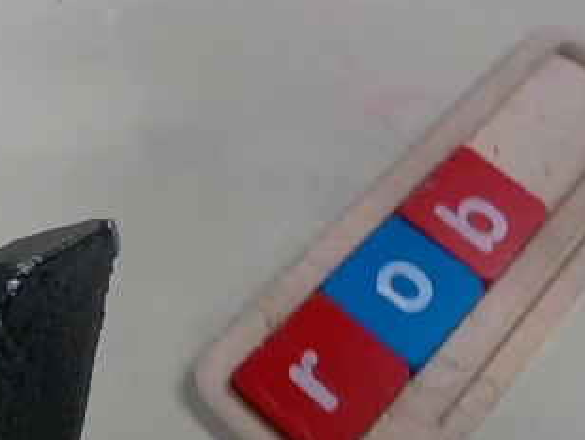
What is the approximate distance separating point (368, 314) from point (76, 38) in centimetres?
13.0

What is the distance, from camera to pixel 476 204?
0.660 ft

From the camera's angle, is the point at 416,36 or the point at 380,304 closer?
the point at 380,304

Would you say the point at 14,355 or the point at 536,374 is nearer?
the point at 14,355

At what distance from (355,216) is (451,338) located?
4.2 centimetres

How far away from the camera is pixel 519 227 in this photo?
19.9cm

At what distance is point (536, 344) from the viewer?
186 millimetres

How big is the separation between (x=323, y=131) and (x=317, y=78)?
0.02 metres

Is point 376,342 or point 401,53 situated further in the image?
point 401,53

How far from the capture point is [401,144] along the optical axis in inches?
8.68

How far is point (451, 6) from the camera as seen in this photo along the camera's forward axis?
25.2 centimetres

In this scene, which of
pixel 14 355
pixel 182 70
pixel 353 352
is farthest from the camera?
pixel 182 70

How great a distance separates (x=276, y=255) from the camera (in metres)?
0.20

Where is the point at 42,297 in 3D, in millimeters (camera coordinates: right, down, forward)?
(-26, 8, 79)

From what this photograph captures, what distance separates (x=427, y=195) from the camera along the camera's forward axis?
0.660ft

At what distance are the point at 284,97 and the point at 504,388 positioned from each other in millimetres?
107

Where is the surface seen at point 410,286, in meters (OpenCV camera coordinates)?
(0.030, 0.016, 0.188)

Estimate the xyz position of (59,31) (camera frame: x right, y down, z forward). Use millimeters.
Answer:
(-74, -61, 237)

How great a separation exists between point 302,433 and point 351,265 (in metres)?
0.04

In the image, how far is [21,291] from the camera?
0.07 metres

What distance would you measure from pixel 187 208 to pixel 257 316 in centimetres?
4.0

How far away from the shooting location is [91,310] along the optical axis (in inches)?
3.73

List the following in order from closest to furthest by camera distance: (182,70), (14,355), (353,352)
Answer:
(14,355) < (353,352) < (182,70)
